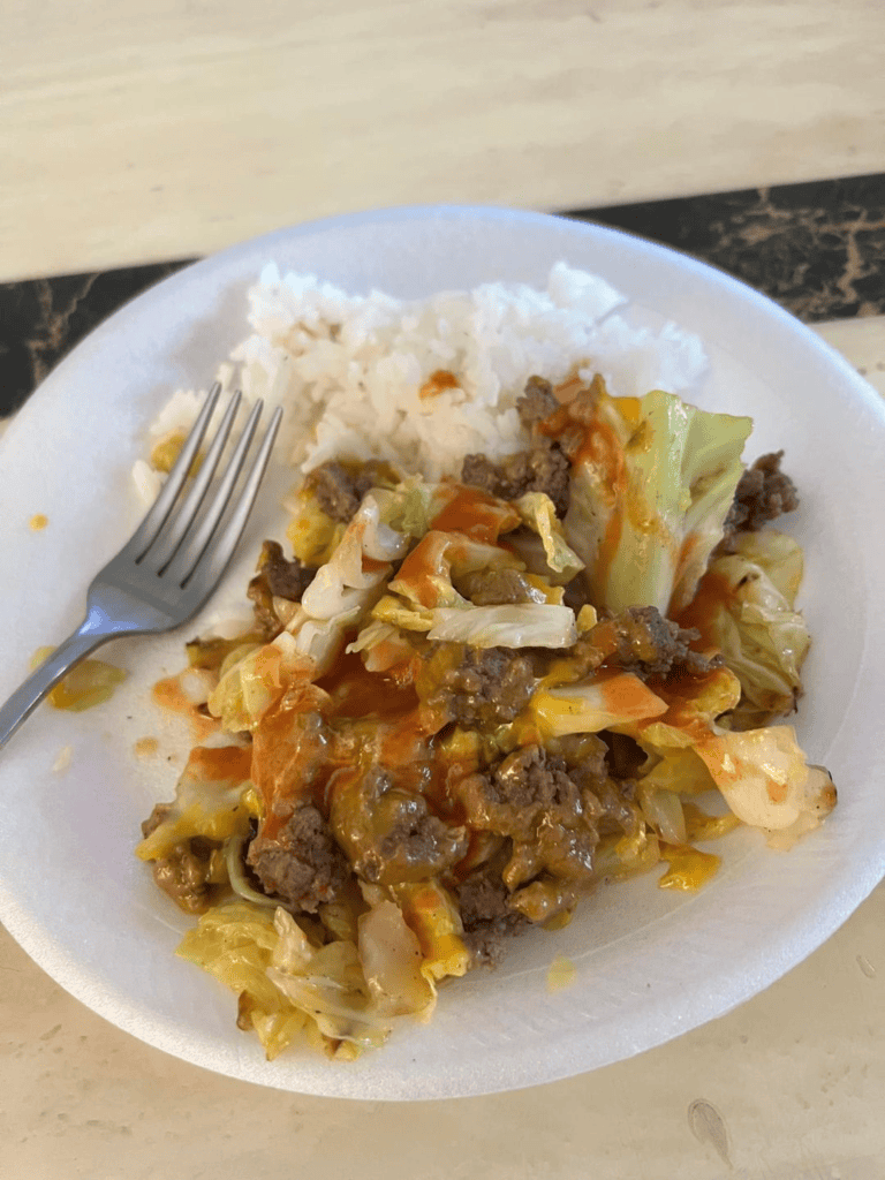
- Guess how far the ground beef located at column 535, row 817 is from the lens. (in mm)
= 255
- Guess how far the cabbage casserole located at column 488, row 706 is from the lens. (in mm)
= 259
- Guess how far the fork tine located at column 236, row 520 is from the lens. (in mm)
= 314
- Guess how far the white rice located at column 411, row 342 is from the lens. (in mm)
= 329
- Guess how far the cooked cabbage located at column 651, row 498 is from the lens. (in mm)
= 279
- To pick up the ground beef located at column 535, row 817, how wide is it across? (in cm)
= 3.0
